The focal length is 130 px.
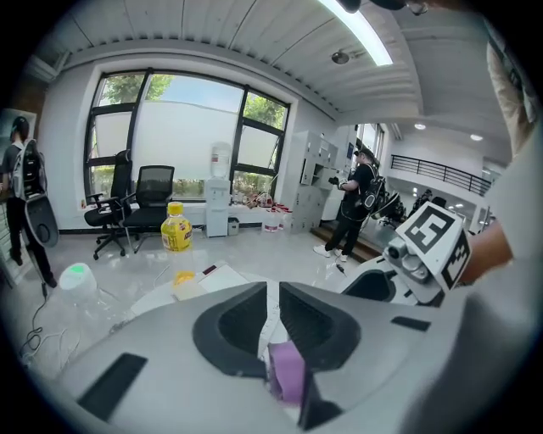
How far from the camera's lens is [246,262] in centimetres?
146.5

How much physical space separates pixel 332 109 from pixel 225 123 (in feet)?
7.98

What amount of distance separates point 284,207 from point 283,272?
3.908 ft

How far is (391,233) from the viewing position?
2.92m

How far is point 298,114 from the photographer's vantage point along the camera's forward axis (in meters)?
2.10

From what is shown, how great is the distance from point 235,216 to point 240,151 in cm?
120.3

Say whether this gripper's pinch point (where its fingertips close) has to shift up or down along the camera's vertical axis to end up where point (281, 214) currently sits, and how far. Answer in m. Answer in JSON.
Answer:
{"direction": "up", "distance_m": 0.129}

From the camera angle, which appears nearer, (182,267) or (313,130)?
(182,267)

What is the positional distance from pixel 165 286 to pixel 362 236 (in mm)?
3017

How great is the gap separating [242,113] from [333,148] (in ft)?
6.14

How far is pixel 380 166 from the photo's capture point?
5.17 m

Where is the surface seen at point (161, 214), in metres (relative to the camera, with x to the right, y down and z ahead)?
(-1.295, -0.055, 1.200)

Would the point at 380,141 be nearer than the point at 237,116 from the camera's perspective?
No

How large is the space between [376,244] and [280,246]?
74.92 inches

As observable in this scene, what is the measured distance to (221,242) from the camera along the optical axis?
1743mm

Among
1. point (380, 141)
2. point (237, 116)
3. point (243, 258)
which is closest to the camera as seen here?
point (243, 258)

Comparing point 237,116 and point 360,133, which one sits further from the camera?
point 360,133

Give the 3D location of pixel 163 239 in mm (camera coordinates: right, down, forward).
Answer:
(-229, 43, 215)

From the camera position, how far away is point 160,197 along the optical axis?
125.8 cm

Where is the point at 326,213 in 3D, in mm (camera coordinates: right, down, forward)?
(1152, -123, 2690)

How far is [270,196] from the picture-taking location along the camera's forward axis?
2548 millimetres

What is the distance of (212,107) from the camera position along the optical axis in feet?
5.36

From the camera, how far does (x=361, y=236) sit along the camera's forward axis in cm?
235.6

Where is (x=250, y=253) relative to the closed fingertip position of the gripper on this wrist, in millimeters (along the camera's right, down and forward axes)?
(-311, 411, 1526)

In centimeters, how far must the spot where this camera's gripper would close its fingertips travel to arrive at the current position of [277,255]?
165.7

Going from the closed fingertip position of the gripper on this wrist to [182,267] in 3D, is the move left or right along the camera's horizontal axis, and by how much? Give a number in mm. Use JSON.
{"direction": "left", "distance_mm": 218}

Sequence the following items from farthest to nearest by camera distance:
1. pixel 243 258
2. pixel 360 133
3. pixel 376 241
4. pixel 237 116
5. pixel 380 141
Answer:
1. pixel 380 141
2. pixel 360 133
3. pixel 376 241
4. pixel 237 116
5. pixel 243 258
